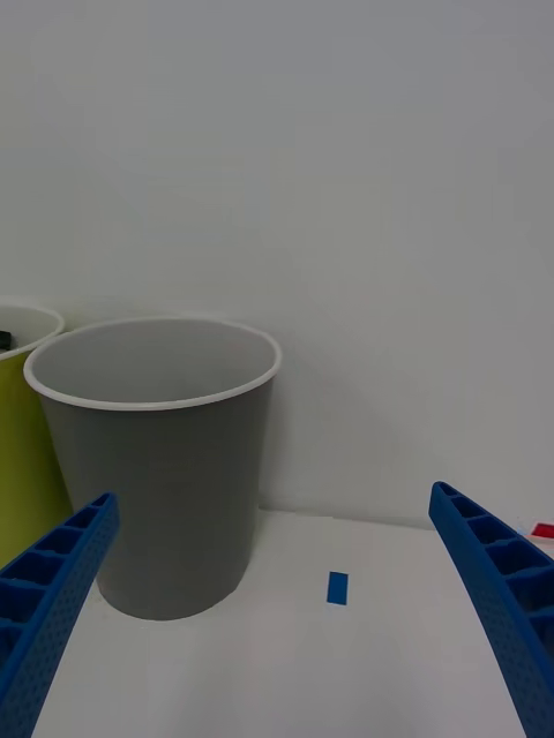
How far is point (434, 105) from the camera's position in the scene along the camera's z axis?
37.1 cm

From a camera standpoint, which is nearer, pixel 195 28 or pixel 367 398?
pixel 195 28

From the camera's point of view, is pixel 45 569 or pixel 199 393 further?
pixel 199 393

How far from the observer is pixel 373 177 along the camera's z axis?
40.0 centimetres

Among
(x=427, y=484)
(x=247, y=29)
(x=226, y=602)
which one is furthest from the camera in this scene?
(x=427, y=484)

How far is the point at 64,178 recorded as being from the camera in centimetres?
44.0

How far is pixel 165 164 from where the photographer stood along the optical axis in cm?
42.1

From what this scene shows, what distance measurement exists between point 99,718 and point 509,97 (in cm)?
57.3

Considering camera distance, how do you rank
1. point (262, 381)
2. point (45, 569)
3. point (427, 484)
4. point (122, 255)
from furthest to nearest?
point (427, 484), point (122, 255), point (262, 381), point (45, 569)

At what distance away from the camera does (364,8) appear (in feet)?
1.156

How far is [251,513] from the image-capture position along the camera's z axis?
0.428 metres

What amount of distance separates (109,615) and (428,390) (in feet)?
1.233

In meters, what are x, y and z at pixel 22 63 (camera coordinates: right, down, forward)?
(-0.224, -0.277, 0.402)

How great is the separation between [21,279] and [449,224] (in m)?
0.442

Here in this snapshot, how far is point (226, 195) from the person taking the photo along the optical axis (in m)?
0.424

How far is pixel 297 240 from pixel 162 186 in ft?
0.454

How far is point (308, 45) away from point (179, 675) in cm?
52.2

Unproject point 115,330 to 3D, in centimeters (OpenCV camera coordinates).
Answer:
(-15.7, -4.2, 45.7)

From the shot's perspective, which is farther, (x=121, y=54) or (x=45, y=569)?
(x=121, y=54)

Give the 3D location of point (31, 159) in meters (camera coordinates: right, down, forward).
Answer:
(-0.234, -0.207, 0.436)

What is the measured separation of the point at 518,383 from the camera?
0.454m

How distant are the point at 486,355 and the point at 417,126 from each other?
0.730ft

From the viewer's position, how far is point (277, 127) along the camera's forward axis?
395mm
